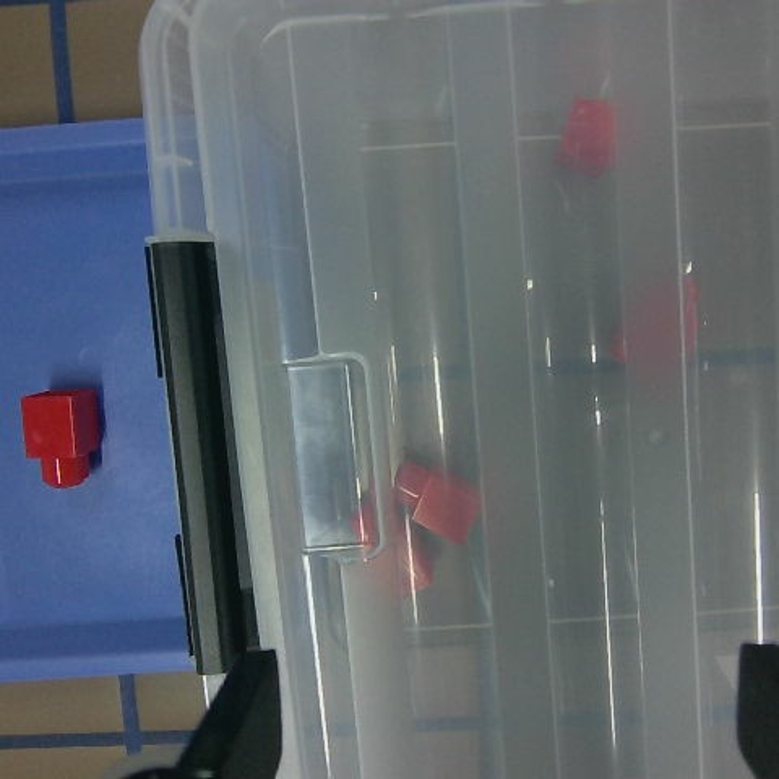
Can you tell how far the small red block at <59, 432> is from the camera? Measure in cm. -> 44.5 cm
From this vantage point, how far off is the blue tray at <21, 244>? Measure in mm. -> 460 mm
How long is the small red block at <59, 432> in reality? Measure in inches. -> 2.3 in
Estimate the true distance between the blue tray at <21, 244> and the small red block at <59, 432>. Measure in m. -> 0.120 m
